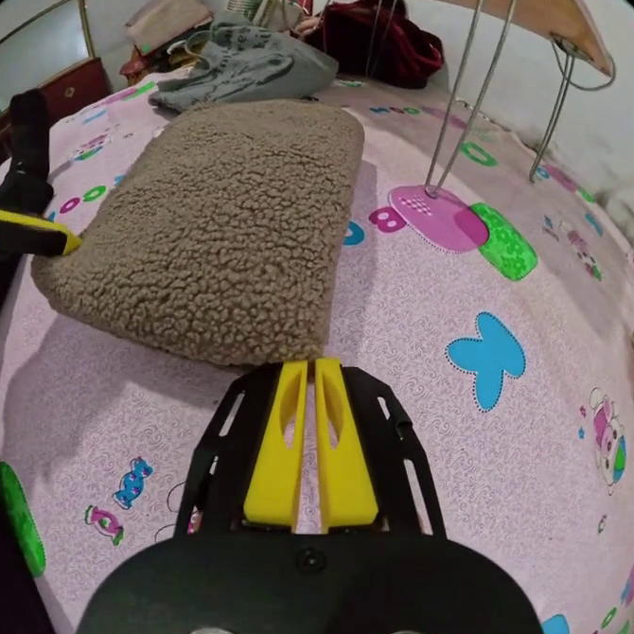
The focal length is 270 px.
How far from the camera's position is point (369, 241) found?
0.962 feet

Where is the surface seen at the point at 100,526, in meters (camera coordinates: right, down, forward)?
(-0.183, 0.167, 0.129)

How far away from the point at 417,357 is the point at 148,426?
0.796 feet

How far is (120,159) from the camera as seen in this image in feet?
1.193

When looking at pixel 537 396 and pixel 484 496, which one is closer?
pixel 484 496

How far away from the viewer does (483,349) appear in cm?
24.0

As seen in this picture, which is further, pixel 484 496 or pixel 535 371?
pixel 535 371

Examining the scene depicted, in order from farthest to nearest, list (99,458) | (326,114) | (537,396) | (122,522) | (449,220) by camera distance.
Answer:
(449,220) → (326,114) → (537,396) → (99,458) → (122,522)

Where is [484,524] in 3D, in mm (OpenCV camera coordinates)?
(153, 177, 160)

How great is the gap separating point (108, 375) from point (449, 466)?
315 millimetres

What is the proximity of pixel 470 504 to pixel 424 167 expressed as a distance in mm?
473

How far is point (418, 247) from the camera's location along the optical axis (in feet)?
0.972

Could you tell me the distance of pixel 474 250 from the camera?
1.011 feet

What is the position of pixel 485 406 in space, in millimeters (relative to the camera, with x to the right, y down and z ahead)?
(162, 80, 213)

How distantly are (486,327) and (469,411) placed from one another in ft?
0.315

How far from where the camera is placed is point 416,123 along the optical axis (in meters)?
0.512

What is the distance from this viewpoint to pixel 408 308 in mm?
254

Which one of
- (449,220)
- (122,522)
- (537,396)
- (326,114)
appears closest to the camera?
(122,522)

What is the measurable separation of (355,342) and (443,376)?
8.8cm

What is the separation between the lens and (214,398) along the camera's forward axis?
194 mm

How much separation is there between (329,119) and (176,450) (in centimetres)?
36.2

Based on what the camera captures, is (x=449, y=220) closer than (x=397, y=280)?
No

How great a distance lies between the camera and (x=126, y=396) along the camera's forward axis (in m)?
0.188
